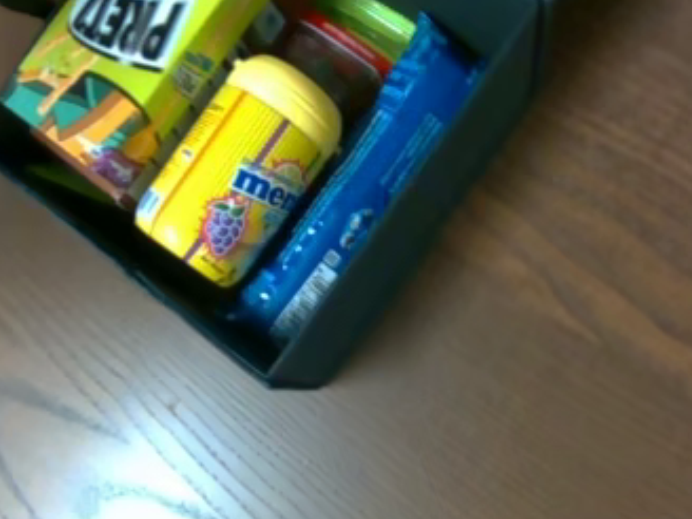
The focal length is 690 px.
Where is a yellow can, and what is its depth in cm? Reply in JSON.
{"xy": [252, 155], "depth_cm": 28.3}
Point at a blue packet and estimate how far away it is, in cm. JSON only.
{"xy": [431, 85], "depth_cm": 30.0}
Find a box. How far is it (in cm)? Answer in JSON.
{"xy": [490, 7], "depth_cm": 28.1}
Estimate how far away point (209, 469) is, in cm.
36.3
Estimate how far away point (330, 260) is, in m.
0.300
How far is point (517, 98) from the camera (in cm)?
30.0
